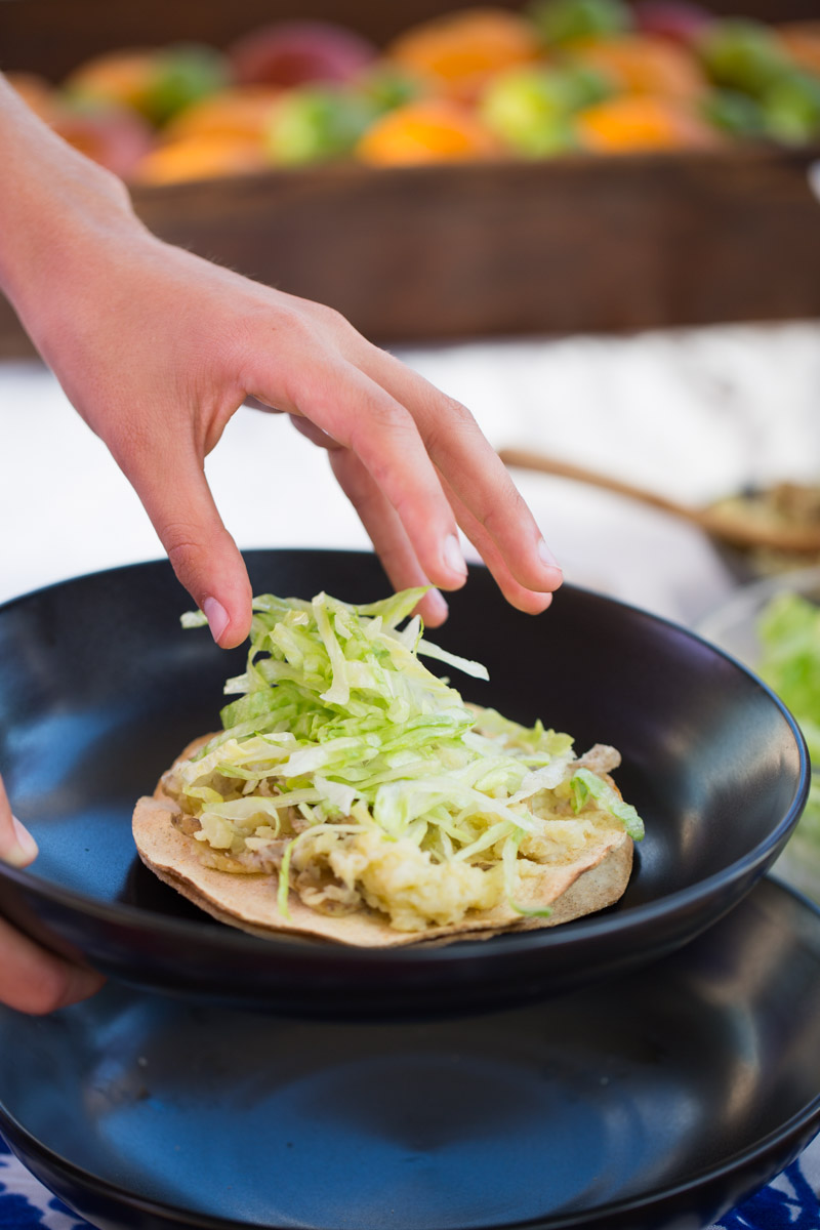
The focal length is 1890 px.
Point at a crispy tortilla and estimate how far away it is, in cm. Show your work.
Position in the image: (369, 924)
Edge pixels: (140, 857), (612, 902)
Size in the image = √((612 - 140)² + (902 - 857)²) = 474 px
Actual size ≈ 12.8 cm
Distance from the camera = focal length × actual size / size in the image = 1890 × 12.8 / 474 = 51.0 cm
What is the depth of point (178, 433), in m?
0.55
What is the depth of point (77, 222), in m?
0.60
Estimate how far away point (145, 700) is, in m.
0.60
